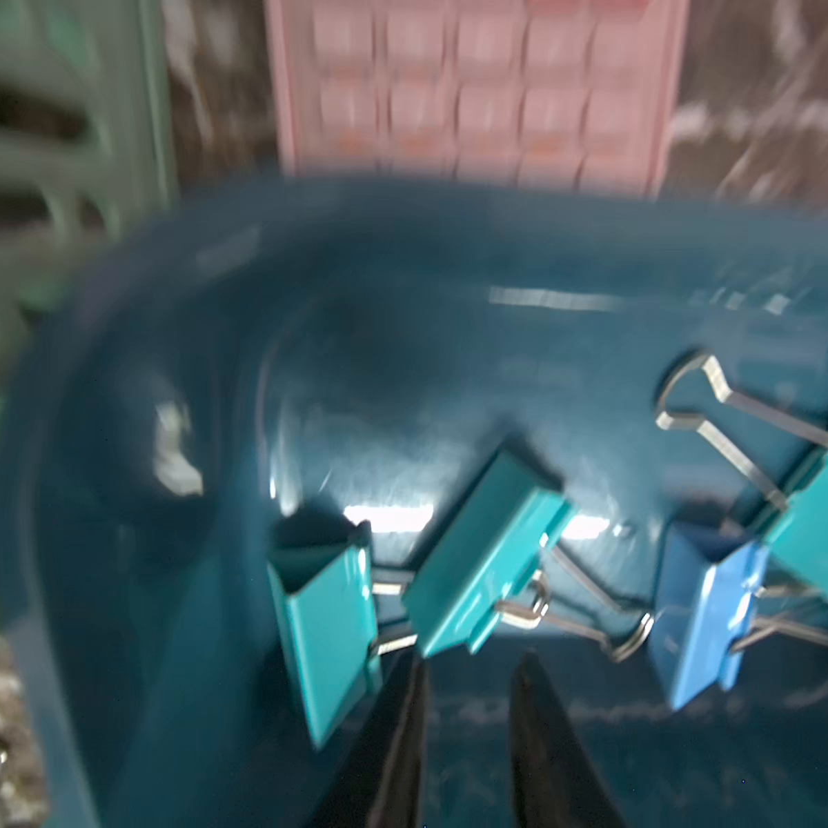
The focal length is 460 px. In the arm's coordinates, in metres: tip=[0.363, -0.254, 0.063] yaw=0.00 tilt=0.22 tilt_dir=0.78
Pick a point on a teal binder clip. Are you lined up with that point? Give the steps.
Teal binder clip: at (480, 564)
Going straight down, the gripper lands at: (447, 561)
Offset right in the image ~ 0.008 m
Offset up in the image ~ 0.002 m
Image right, in the arm's axes = (cos(yaw), sin(yaw)) = (cos(0.00), sin(0.00)) = (1.000, 0.000)
Image up, in the arm's axes = (-sin(yaw), cos(yaw)) = (0.000, 1.000)
Move = offset right * image right + offset up * image up = 0.008 * (1.000, 0.000) + 0.002 * (0.000, 1.000) = (0.008, 0.002) m
Goal = tip + move = (0.363, -0.254) + (0.008, 0.002) = (0.371, -0.252) m
Distance to move = sqrt(0.008**2 + 0.002**2) = 0.008 m
Lined up (within 0.02 m)? 0.008 < 0.02, so yes
